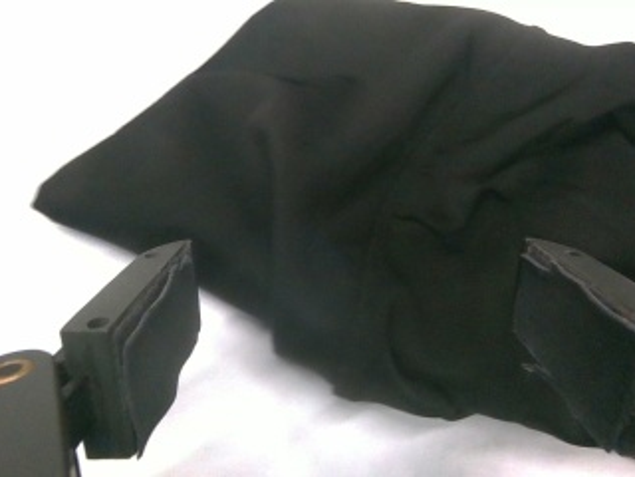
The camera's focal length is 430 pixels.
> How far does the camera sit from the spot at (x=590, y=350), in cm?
around 7.5 cm
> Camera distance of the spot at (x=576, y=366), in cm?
around 7.8 cm
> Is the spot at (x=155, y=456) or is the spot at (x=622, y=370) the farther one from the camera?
the spot at (x=155, y=456)
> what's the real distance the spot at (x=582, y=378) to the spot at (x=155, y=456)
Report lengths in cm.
around 11.0 cm
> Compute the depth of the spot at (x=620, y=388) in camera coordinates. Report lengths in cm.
around 6.9 cm
